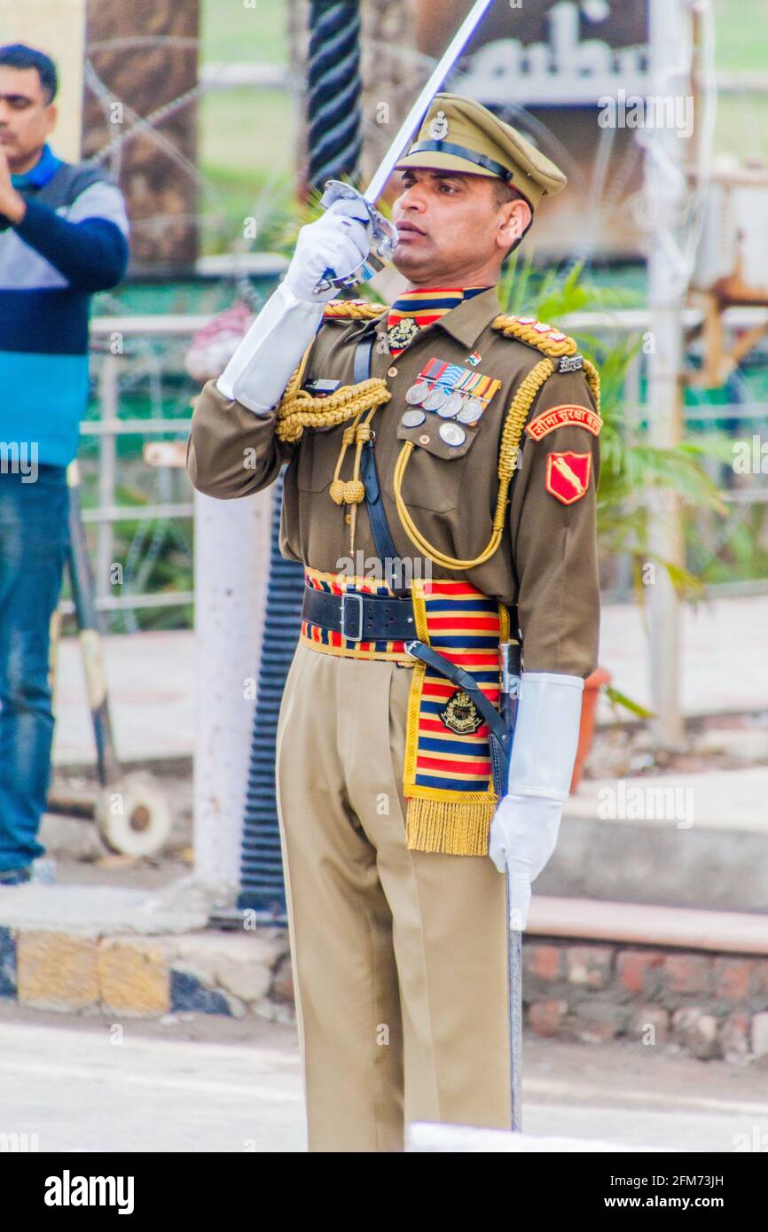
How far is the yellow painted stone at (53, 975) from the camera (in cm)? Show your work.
Edges: (16, 970), (98, 970)
Real size ~ 21.9 cm
Size in the image = 98 - 16 = 82 px
Focal length ~ 3920 px
Distance = focal length * real size / size in the image = 3920 * 21.9 / 82 = 1046.9 cm
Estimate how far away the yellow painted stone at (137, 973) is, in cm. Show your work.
Edges: (133, 938), (133, 1017)
Real size ~ 20.8 cm
Size in the image = 1017 - 938 = 79 px
Distance = focal length * real size / size in the image = 3920 * 20.8 / 79 = 1032.1 cm
